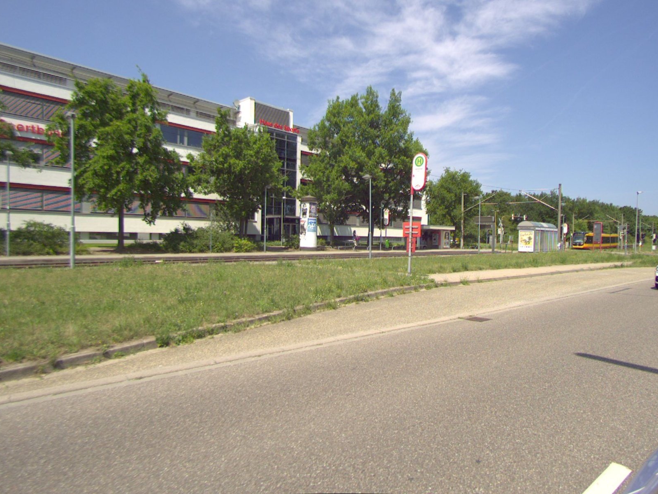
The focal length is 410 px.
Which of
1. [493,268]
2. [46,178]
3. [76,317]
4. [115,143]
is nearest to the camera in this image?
[76,317]

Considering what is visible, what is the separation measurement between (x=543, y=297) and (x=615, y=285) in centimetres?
541

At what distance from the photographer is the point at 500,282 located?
1425cm

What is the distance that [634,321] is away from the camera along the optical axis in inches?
307

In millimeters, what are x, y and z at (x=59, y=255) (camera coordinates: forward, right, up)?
(20943, -13414, -371)

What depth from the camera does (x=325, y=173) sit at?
35.8 meters

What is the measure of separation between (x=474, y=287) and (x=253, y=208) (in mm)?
27696

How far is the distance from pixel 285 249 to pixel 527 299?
24367 mm

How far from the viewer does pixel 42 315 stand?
243 inches

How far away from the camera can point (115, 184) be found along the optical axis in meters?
22.8

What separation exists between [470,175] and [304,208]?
31.1 metres

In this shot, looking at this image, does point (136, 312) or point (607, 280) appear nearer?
point (136, 312)

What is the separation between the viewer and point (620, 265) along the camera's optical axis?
23.8 meters

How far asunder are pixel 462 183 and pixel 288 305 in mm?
49197

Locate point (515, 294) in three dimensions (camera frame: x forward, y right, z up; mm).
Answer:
(11477, 5340, -1323)

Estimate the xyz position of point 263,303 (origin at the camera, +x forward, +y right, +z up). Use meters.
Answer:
(7.90, -1.24, -1.04)

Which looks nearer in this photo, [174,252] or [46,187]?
[174,252]

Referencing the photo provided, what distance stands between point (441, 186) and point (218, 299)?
4823 cm

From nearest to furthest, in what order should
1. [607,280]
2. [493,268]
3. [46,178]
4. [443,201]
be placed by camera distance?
[607,280] < [493,268] < [46,178] < [443,201]

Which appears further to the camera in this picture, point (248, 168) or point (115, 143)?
point (248, 168)

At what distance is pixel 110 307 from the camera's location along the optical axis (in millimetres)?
6894

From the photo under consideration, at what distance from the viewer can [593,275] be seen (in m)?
17.6

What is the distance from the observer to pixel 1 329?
17.5ft
